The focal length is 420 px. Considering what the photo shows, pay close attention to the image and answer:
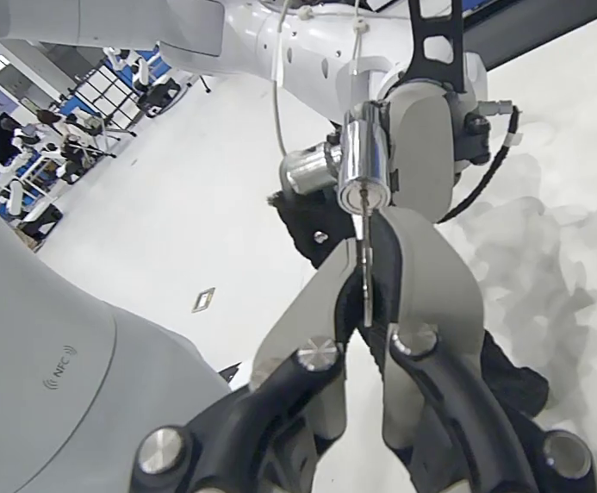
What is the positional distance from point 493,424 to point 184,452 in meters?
0.053

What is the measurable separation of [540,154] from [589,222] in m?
0.114

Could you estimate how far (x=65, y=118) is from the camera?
5.490 m

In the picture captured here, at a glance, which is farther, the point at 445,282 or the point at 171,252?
the point at 171,252

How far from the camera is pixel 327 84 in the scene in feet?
1.227

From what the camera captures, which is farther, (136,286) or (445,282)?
(136,286)

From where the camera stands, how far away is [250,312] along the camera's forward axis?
1756mm

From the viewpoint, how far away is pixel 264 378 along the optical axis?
0.278 feet

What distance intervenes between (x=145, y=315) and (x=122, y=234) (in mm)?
1291

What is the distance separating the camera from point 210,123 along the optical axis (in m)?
3.878

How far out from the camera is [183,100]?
5252mm

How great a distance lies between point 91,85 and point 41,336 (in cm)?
622.4

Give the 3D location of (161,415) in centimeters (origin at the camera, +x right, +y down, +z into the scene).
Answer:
(-14.1, 17.3, 45.2)

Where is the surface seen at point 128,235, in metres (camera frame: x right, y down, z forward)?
(-1.262, -0.080, 3.317)

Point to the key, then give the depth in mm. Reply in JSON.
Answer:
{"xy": [366, 287], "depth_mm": 113}

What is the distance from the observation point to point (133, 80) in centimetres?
563.2

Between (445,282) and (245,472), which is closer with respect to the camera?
(245,472)

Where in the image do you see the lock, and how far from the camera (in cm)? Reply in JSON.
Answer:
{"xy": [363, 165], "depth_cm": 13.8}

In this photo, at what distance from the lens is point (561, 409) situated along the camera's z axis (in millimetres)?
268
